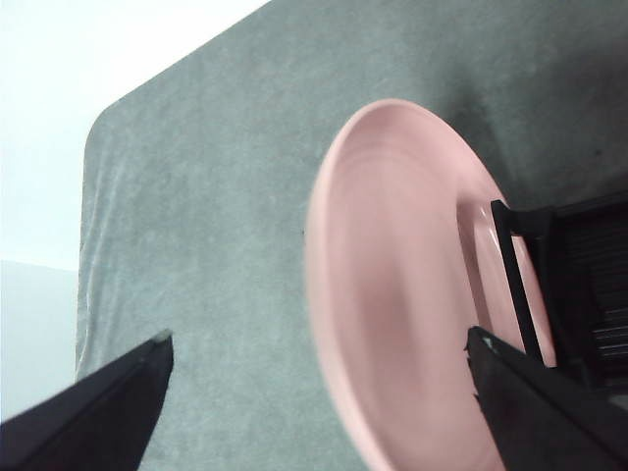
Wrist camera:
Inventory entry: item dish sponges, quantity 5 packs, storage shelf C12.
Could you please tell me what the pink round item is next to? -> It is next to a black rack-like object.
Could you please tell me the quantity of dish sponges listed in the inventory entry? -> 5 packs
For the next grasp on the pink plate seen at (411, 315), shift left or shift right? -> Right.
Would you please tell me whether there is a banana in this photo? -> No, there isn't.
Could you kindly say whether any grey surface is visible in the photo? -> Yes, there is.
